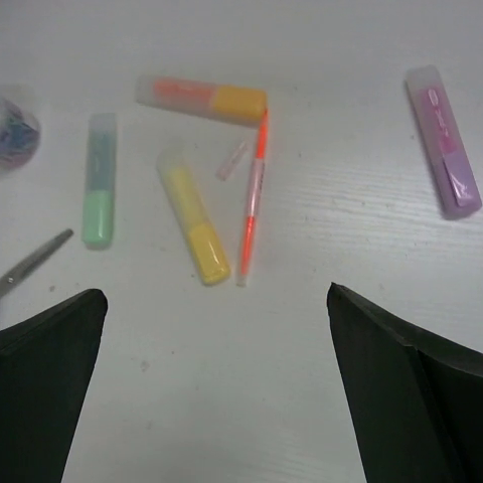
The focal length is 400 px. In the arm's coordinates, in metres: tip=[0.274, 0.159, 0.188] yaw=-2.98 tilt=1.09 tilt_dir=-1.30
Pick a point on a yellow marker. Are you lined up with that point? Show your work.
Yellow marker: at (199, 231)
Going straight down, the gripper lands at: (266, 310)
Gap right in the picture: about -0.049 m
Gap up in the picture: about 0.062 m
Picture right, in the arm's axes = (cos(yaw), sin(yaw)) = (cos(-2.98), sin(-2.98)) = (-0.987, -0.161)
Picture up, in the arm's axes = (-sin(yaw), cos(yaw)) = (0.161, -0.987)
Move = gap right * picture right + gap up * picture up = -0.049 * (-0.987, -0.161) + 0.062 * (0.161, -0.987) = (0.058, -0.053) m
New position = tip + move = (0.274, 0.159) + (0.058, -0.053) = (0.332, 0.106) m
Distance to move = sqrt(0.058^2 + (-0.053)^2) = 0.079 m
Lined up (within 0.02 m)? 0.079 >= 0.02, so no
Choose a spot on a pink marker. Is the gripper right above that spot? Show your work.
Pink marker: at (447, 155)
Going straight down, the gripper lands at: (266, 310)
Gap right in the picture: about 0.136 m
Gap up in the picture: about 0.108 m
Picture right, in the arm's axes = (cos(yaw), sin(yaw)) = (cos(-2.98), sin(-2.98)) = (-0.987, -0.161)
Picture up, in the arm's axes = (-sin(yaw), cos(yaw)) = (0.161, -0.987)
Move = gap right * picture right + gap up * picture up = 0.136 * (-0.987, -0.161) + 0.108 * (0.161, -0.987) = (-0.117, -0.128) m
New position = tip + move = (0.274, 0.159) + (-0.117, -0.128) = (0.157, 0.031) m
Distance to move = sqrt((-0.117)^2 + (-0.128)^2) = 0.173 m
Lined up (within 0.02 m)? 0.173 >= 0.02, so no
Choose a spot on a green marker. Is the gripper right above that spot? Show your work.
Green marker: at (103, 130)
Going straight down, the gripper lands at: (266, 310)
Gap right in the picture: about -0.137 m
Gap up in the picture: about 0.159 m
Picture right, in the arm's axes = (cos(yaw), sin(yaw)) = (cos(-2.98), sin(-2.98)) = (-0.987, -0.161)
Picture up, in the arm's axes = (-sin(yaw), cos(yaw)) = (0.161, -0.987)
Move = gap right * picture right + gap up * picture up = -0.137 * (-0.987, -0.161) + 0.159 * (0.161, -0.987) = (0.161, -0.135) m
New position = tip + move = (0.274, 0.159) + (0.161, -0.135) = (0.435, 0.024) m
Distance to move = sqrt(0.161^2 + (-0.135)^2) = 0.210 m
Lined up (within 0.02 m)? 0.210 >= 0.02, so no
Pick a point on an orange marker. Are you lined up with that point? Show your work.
Orange marker: at (258, 170)
Going straight down, the gripper lands at: (266, 310)
Gap right in the picture: about -0.003 m
Gap up in the picture: about 0.112 m
Picture right, in the arm's axes = (cos(yaw), sin(yaw)) = (cos(-2.98), sin(-2.98)) = (-0.987, -0.161)
Picture up, in the arm's axes = (-sin(yaw), cos(yaw)) = (0.161, -0.987)
Move = gap right * picture right + gap up * picture up = -0.003 * (-0.987, -0.161) + 0.112 * (0.161, -0.987) = (0.021, -0.110) m
New position = tip + move = (0.274, 0.159) + (0.021, -0.110) = (0.295, 0.049) m
Distance to move = sqrt(0.021^2 + (-0.110)^2) = 0.112 m
Lined up (within 0.02 m)? 0.112 >= 0.02, so no
